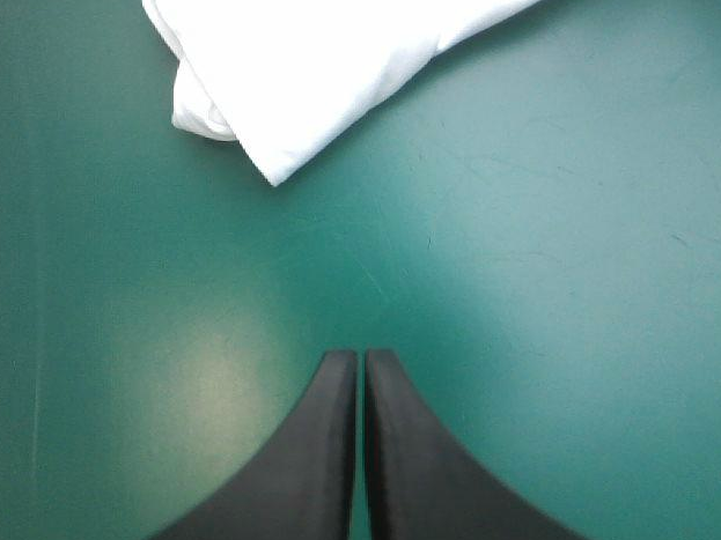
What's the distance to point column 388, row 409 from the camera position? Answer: 0.092m.
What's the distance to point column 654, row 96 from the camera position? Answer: 0.265m.
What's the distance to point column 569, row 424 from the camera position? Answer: 0.268m.
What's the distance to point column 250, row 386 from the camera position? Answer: 0.289m.
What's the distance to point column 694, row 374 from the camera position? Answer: 0.261m.
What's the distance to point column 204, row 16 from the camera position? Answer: 0.274m.
